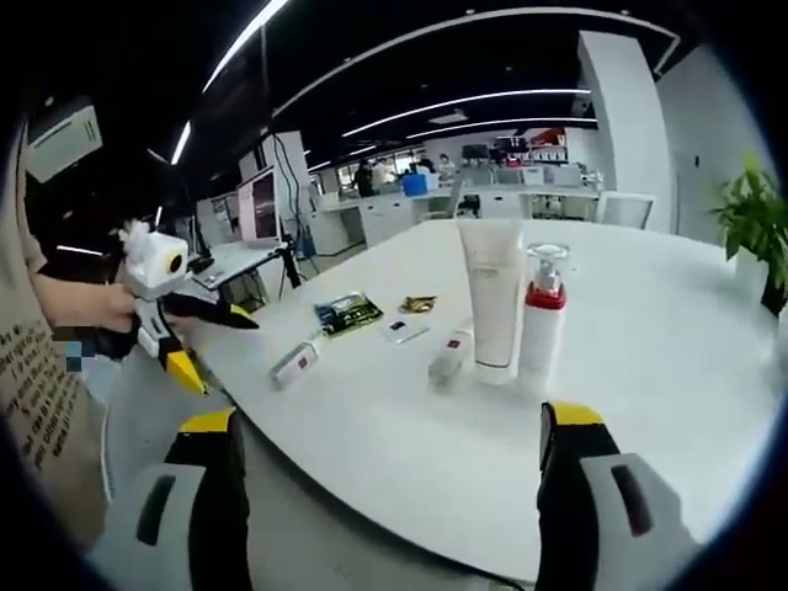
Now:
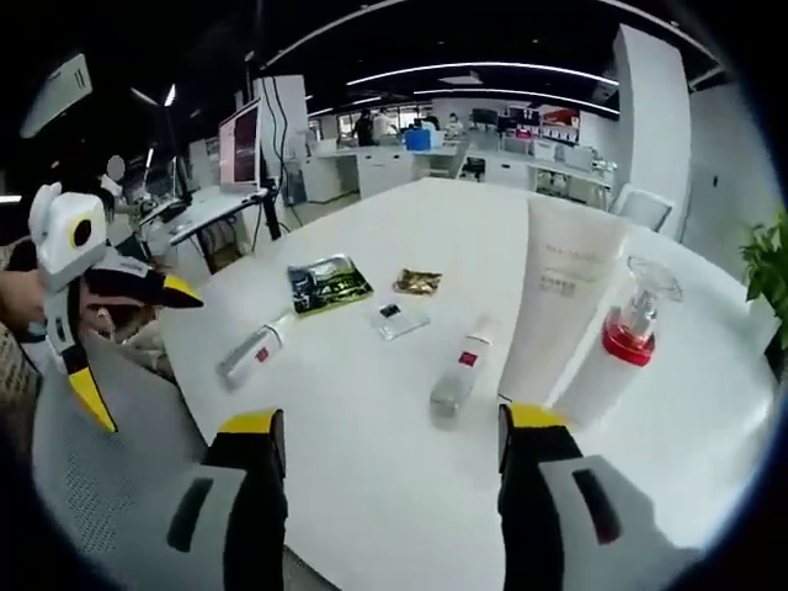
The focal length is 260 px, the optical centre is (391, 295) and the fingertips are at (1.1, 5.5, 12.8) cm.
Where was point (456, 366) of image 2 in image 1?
[444, 349]
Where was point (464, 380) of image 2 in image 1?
[452, 358]
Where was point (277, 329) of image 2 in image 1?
[313, 344]
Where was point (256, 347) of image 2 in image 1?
[297, 357]
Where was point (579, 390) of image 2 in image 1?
[527, 342]
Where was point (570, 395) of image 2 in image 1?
[523, 348]
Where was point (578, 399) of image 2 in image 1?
[528, 349]
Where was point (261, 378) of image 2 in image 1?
[302, 380]
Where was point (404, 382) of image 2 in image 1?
[411, 371]
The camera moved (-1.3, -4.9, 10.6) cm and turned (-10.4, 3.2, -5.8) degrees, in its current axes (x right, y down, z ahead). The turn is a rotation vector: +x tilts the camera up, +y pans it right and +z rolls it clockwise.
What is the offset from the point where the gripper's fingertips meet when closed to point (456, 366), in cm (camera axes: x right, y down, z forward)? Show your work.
Match in image 1: (444, 349)
Lens distortion: small
Without the rotation = (444, 349) rotated by (10.4, -3.2, 5.8) degrees = (425, 305)
Disparity in y = 305 - 366 = -61 px
Pixels from centre = 305 - 295 = 10 px
Depth = (focal length × move down - pixels from centre × move ahead) / disparity = (260 × (-4.9) - 10 × 10.6) / (-61) = (-1274 - 106) / (-61) = -1380 / (-61) = 22.6 cm
Right of the camera ≈ 5.9 cm
Down from the camera ≈ 6.5 cm
From the fingertips = (right, down, depth) - fingertips = (5.9, 6.5, 22.6) - (1.1, 5.5, 12.8) = (4.8, 1.0, 9.8) cm
Would closing now pinch that exact spot? no
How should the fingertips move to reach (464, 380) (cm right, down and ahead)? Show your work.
Match in image 1: (452, 358)
Lens distortion: small
Without the rotation = (452, 358) rotated by (10.4, -3.2, 5.8) degrees = (431, 314)
Disparity in y = 314 - 380 = -66 px
Pixels from centre = 314 - 295 = 19 px
Depth = (focal length × move down - pixels from centre × move ahead) / disparity = (260 × (-4.9) - 19 × 10.6) / (-66) = (-1274 - 201.4) / (-66) = -1475.4 / (-66) = 22.4 cm
Right of the camera ≈ 6.8 cm
Down from the camera ≈ 7.9 cm
From the fingertips = (right, down, depth) - fingertips = (6.8, 7.9, 22.4) - (1.1, 5.5, 12.8) = (5.7, 2.4, 9.6) cm
Would closing now pinch that exact spot? no
